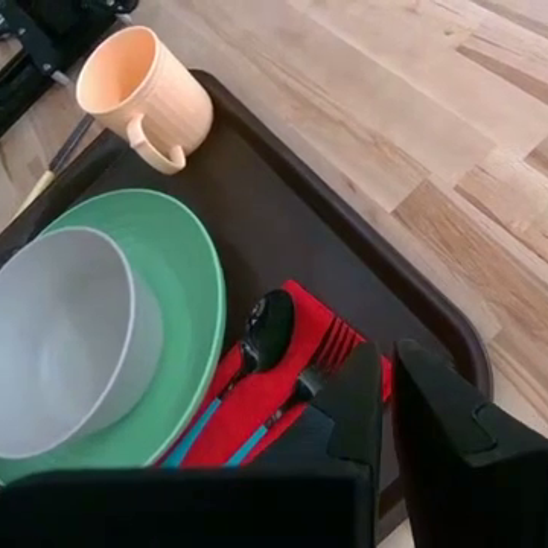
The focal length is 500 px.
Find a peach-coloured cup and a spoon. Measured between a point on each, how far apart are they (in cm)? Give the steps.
Peach-coloured cup: pixel (140, 93), depth ≈ 38.4 cm
Spoon: pixel (270, 324), depth ≈ 34.1 cm
Difference in the image plane ≈ 20.6 cm
Depth difference = 38.4 − 34.1 = 4.3 cm
Distance = √(difference in the image plane² + depth difference²) = √(20.6² + 4.3²) = 21.0 cm
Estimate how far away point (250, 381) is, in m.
0.35
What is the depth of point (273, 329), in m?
0.34
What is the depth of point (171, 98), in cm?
40.9
